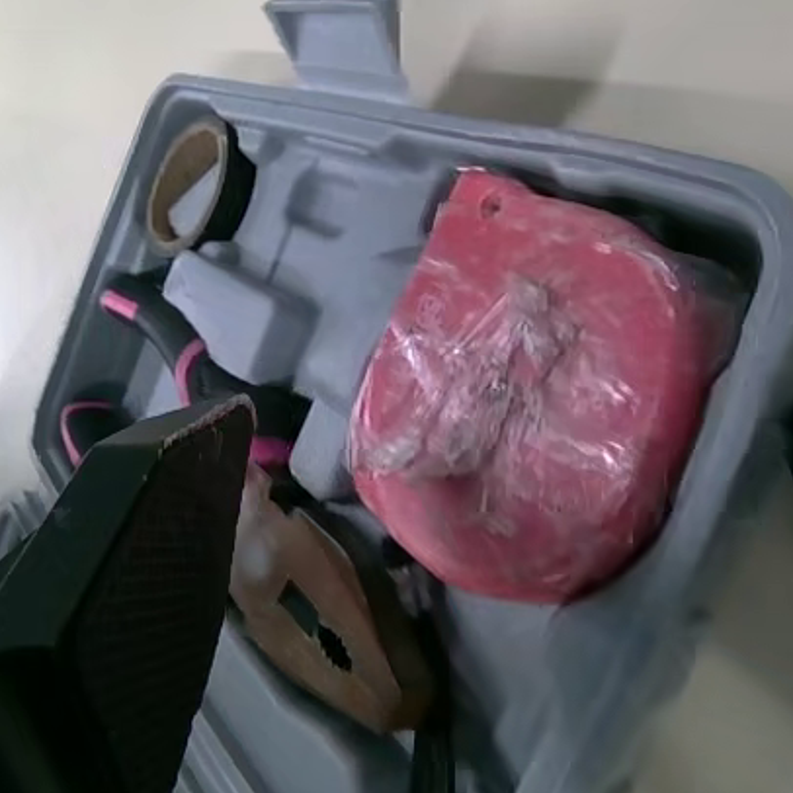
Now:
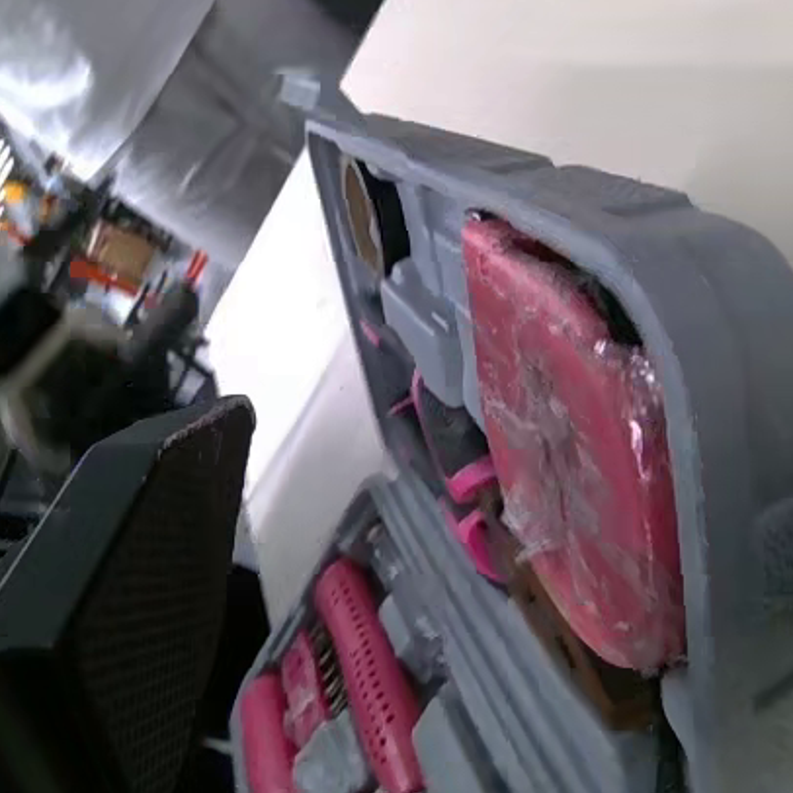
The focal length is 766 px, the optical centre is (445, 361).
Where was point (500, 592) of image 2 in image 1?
hidden
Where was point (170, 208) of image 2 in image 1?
out of view
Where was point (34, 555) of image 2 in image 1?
on the gripper
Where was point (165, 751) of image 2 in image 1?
on the gripper
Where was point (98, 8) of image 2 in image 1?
out of view
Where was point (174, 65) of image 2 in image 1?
out of view
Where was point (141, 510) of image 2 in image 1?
on the gripper
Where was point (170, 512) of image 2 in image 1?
on the gripper
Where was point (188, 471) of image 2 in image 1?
on the gripper
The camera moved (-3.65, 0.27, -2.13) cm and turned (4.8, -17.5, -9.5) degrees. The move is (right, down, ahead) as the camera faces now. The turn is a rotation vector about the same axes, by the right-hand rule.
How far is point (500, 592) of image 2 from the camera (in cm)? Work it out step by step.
In image 1: hidden, so can't triangulate
Depth ≈ 18.8 cm
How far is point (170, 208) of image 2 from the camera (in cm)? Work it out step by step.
In image 1: out of view, so can't triangulate
Depth ≈ 100.6 cm
